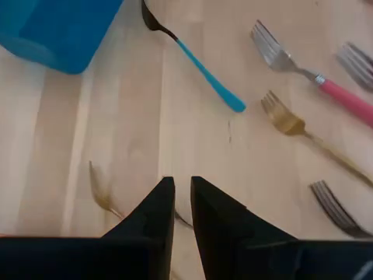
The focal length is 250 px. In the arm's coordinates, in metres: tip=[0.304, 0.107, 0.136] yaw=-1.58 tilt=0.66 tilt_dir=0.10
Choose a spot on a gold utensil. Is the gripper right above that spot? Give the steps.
Gold utensil: at (102, 190)
Where the gripper would land: (180, 206)
Offset right in the picture ≈ -0.081 m
Offset up in the picture ≈ 0.017 m
Picture right, in the arm's axes = (cos(yaw), sin(yaw)) = (cos(-1.58), sin(-1.58)) = (-0.009, -1.000)
Picture up, in the arm's axes = (-sin(yaw), cos(yaw)) = (1.000, -0.009)
Move = offset right × picture right + offset up × picture up = -0.081 × (-0.009, -1.000) + 0.017 × (1.000, -0.009) = (0.018, 0.081) m
Target = tip + move = (0.304, 0.107) + (0.018, 0.081) = (0.322, 0.188) m
Length of the move = √(0.018² + 0.081²) = 0.083 m
Lined up (within 0.02 m)? 0.083 ≥ 0.02, so no
